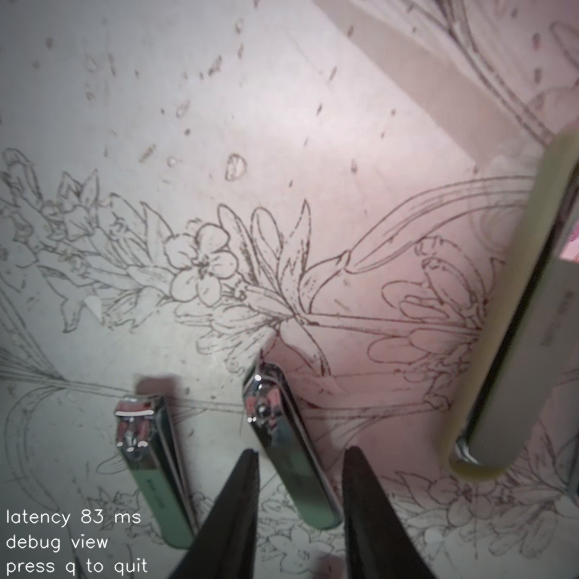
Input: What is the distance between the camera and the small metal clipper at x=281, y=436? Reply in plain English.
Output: 3.5 inches, roughly.
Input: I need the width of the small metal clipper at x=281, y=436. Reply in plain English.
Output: Best guess: 0.5 inches.
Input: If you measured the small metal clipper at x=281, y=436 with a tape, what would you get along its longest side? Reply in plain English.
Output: I'd say 2.2 inches.
